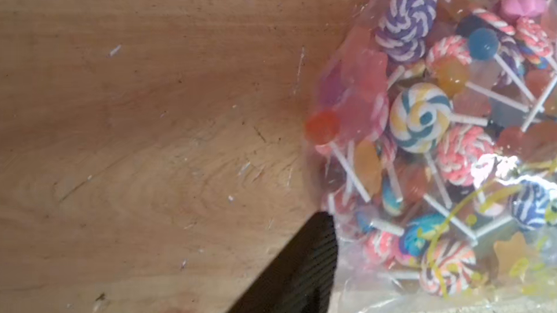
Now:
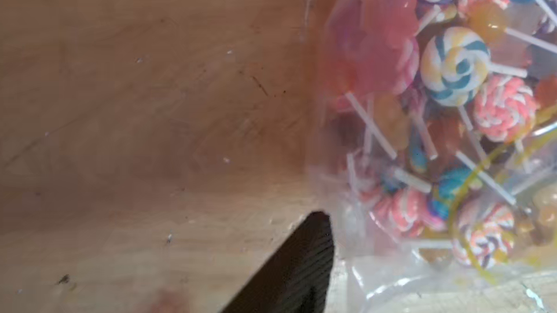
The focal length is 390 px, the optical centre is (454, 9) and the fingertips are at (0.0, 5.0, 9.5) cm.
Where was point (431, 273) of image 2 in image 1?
[406, 297]
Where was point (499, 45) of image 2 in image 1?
[462, 96]
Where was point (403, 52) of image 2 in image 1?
[375, 105]
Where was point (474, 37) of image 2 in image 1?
[437, 92]
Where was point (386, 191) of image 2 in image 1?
[362, 229]
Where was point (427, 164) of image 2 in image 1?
[398, 205]
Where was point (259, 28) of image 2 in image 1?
[259, 84]
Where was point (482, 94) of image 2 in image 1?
[445, 142]
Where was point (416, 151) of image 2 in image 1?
[388, 193]
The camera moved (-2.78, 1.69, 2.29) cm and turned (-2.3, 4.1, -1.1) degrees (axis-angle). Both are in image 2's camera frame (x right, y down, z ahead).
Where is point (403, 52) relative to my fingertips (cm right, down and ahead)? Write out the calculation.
In image 1: (375, 105)
Lens distortion: small
Corrected for the turn = (375, 105) rotated by (2.3, -4.1, 1.1) degrees = (345, 88)
Parallax in x = 345 - 403 = -58 px
Pixels from centre = 345 - 454 = -109 px
Depth = (focal length * move right - pixels from centre * move ahead) / parallax = (390 * (-2.78) - (-109) * 2.29) / (-58) = (-1084.2 - (-249.61)) / (-58) = -834.59 / (-58) = 14.4 cm
Right of the camera = (x - centre x) * depth / focal length = (403 - 454) * 14.4 / 390 = -1.9 cm
Down from the camera = (y - centre y) * depth / focal length = (52 - 9) * 14.4 / 390 = 1.6 cm
Offset = (right, down, depth) - fingertips = (-1.9, 1.6, 14.4) - (0.0, 5.0, 9.5) = (-1.9, -3.4, 4.9) cm
Is that point where the fingertips would close? no
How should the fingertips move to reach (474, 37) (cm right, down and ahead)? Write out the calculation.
In image 1: (437, 92)
Lens distortion: small
Corrected for the turn = (437, 92) rotated by (2.3, -4.1, 1.1) degrees = (408, 76)
Parallax in x = 408 - 474 = -66 px
Pixels from centre = 408 - 454 = -46 px
Depth = (focal length * move right - pixels from centre * move ahead) / parallax = (390 * (-2.78) - (-46) * 2.29) / (-66) = (-1084.2 - (-105.34)) / (-66) = -978.86 / (-66) = 14.8 cm
Right of the camera = (x - centre x) * depth / focal length = (474 - 454) * 14.8 / 390 = 0.8 cm
Down from the camera = (y - centre y) * depth / focal length = (37 - 9) * 14.8 / 390 = 1.1 cm
Offset = (right, down, depth) - fingertips = (0.8, 1.1, 14.8) - (0.0, 5.0, 9.5) = (0.8, -3.9, 5.3) cm
Is that point where the fingertips would close? no
